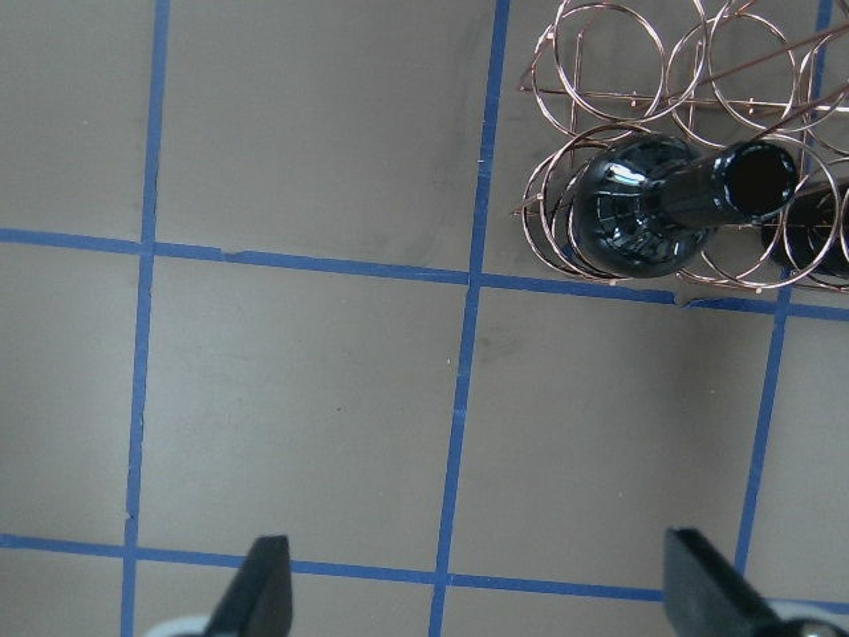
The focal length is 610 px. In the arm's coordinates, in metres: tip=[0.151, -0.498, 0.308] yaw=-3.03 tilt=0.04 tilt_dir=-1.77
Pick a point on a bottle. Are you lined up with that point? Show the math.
Bottle: pixel (653, 199)
Where the gripper would land: (439, 373)
Gap right in the picture ~ 0.090 m
Gap up in the picture ~ 0.105 m
Picture right, in the arm's axes = (cos(yaw), sin(yaw)) = (cos(-3.03), sin(-3.03)) = (-0.994, -0.111)
Picture up, in the arm's axes = (-sin(yaw), cos(yaw)) = (0.111, -0.994)
Move = gap right * picture right + gap up * picture up = 0.090 * (-0.994, -0.111) + 0.105 * (0.111, -0.994) = (-0.078, -0.114) m
Target = tip + move = (0.151, -0.498) + (-0.078, -0.114) = (0.073, -0.612) m
Length of the move = sqrt((-0.078)**2 + (-0.114)**2) = 0.138 m
Lined up (within 0.02 m)? 0.138 >= 0.02, so no
